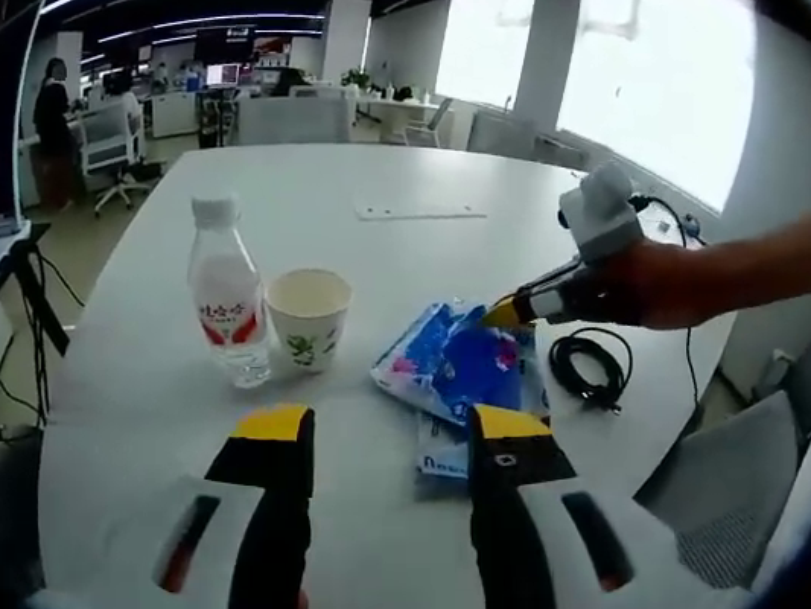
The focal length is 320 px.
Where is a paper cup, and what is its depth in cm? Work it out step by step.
Position in the image: (309, 302)
Edges: (308, 270), (308, 370)
Apparent size = 370 - 270 = 100 px
Physical size ≈ 9.2 cm
Distance = focal length · physical size / apparent size = 320 · 9.2 / 100 = 29.4 cm
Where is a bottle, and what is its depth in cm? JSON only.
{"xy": [224, 280], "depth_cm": 19.3}
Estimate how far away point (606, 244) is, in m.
0.221
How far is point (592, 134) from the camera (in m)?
2.232
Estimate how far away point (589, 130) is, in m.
2.250
